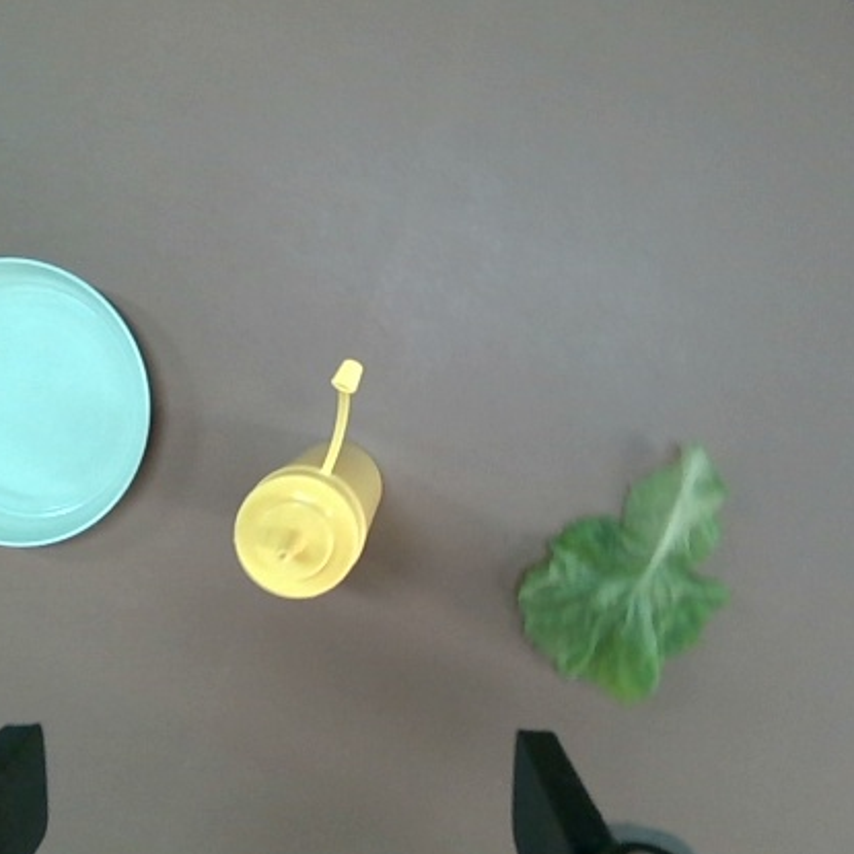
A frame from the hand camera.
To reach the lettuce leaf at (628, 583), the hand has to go right.
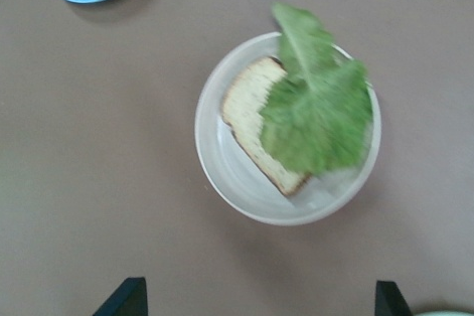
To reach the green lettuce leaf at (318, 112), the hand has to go right.
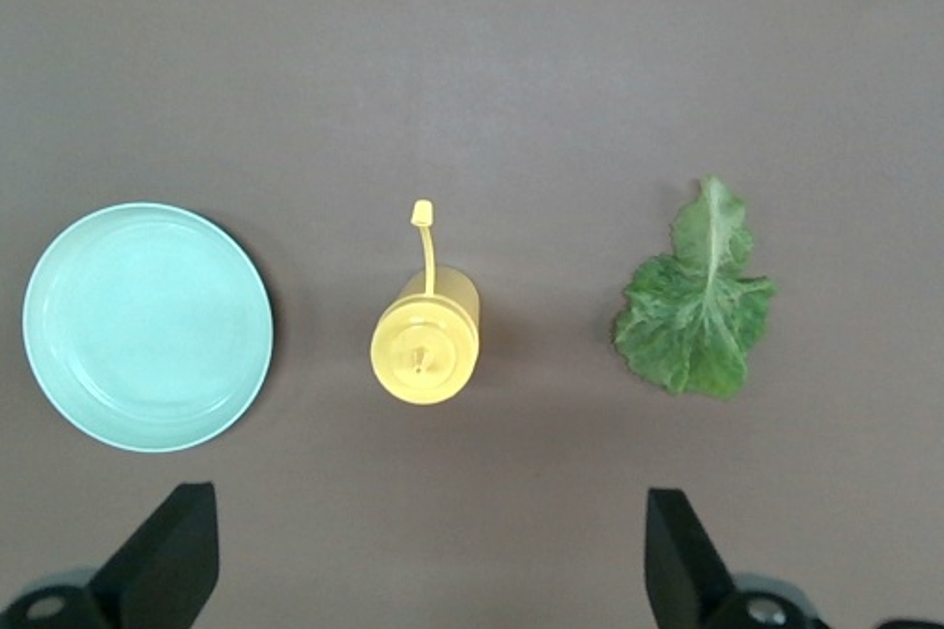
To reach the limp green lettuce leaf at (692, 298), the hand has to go right.
